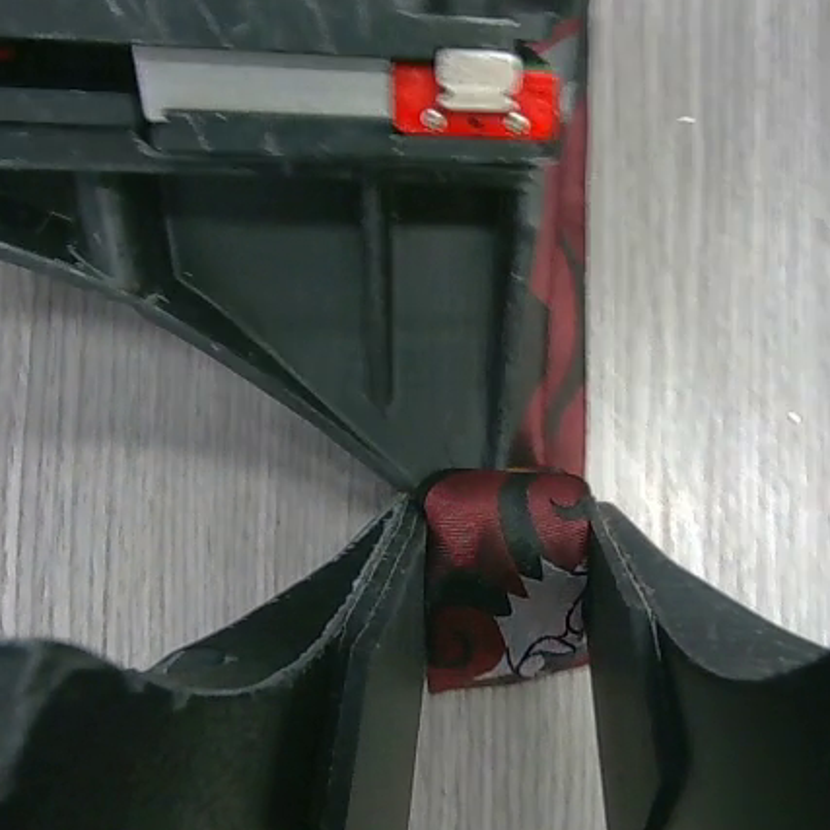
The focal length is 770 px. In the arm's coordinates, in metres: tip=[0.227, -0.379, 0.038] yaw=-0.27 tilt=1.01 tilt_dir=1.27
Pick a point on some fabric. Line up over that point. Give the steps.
Fabric: pixel (506, 531)
Spot straight below the gripper: (505, 517)
Gap right in the picture ≈ 0.000 m
Gap up in the picture ≈ -0.002 m
Picture right, in the arm's axes = (cos(yaw), sin(yaw)) = (cos(-0.27), sin(-0.27)) = (0.964, -0.267)
Picture up, in the arm's axes = (-sin(yaw), cos(yaw)) = (0.267, 0.964)
Move = gap right * picture right + gap up * picture up = 0.000 * (0.964, -0.267) + (-0.002) * (0.267, 0.964) = (-0.001, -0.002) m
Target = tip + move = (0.227, -0.379) + (-0.001, -0.002) = (0.226, -0.381) m
Distance to move = sqrt((-0.001)^2 + (-0.002)^2) = 0.002 m
Lined up to begin with (within 0.02 m)? 0.002 < 0.02, so yes
